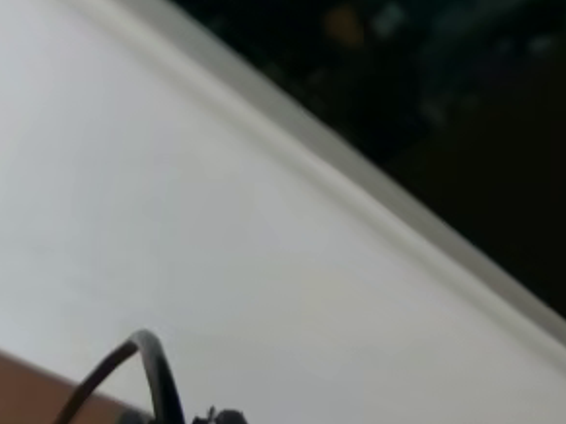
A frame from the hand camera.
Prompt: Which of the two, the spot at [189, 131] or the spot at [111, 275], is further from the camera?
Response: The spot at [111, 275].

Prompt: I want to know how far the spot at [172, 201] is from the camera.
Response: 497 millimeters.

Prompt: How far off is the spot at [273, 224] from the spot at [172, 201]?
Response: 87 millimeters.

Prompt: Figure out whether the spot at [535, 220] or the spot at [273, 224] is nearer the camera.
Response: The spot at [273, 224].

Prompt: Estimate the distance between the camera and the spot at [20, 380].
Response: 604 millimeters.

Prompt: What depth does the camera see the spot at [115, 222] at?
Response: 505 millimeters.

